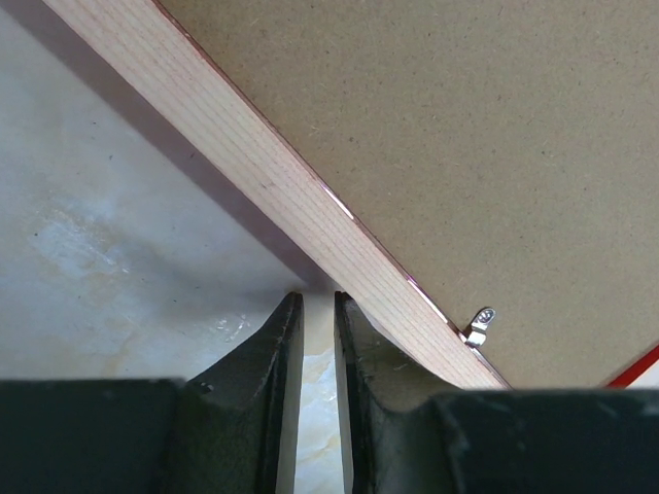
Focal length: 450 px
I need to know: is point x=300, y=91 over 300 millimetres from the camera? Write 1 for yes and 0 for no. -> 0
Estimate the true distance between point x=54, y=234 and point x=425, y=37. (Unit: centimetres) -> Roughly 11.5 centimetres.
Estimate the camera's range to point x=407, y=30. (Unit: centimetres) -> Roughly 11.9 centimetres.
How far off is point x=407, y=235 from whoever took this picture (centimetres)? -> Roughly 14.5 centimetres.
